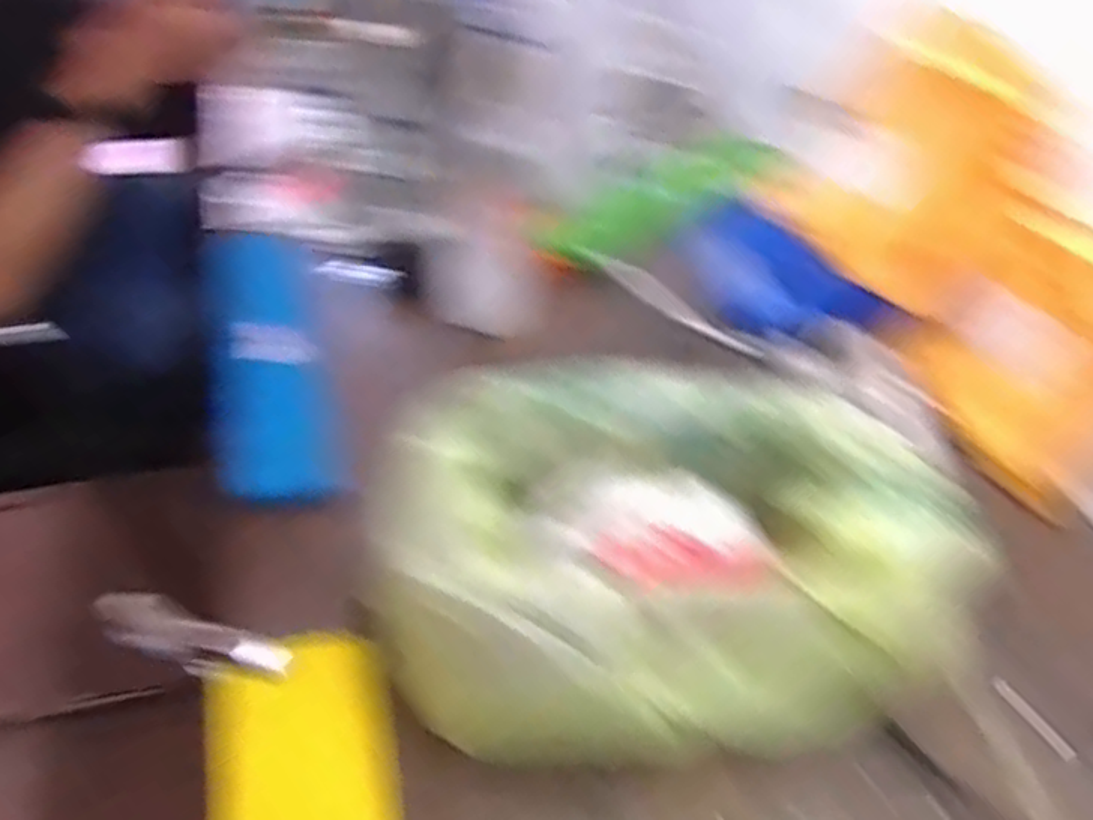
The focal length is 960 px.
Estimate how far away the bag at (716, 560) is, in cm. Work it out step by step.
Edge pixels: (366, 560), (998, 560)
Real size ≈ 37.0 cm
Size in the image = 998 - 366 = 632 px
Depth = focal length · real size / size in the image = 960 · 37.0 / 632 = 56.2 cm
